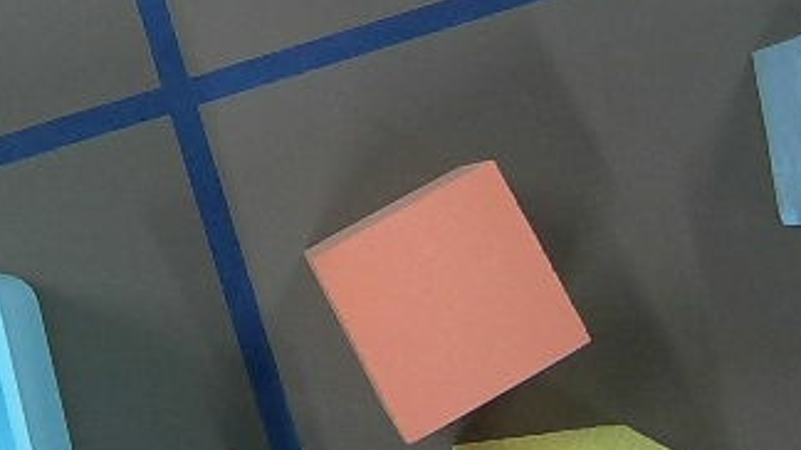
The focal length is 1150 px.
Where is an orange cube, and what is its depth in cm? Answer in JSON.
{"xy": [441, 285], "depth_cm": 33.6}
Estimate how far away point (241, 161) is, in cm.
39.7
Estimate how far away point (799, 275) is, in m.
0.40
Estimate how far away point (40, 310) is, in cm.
38.5
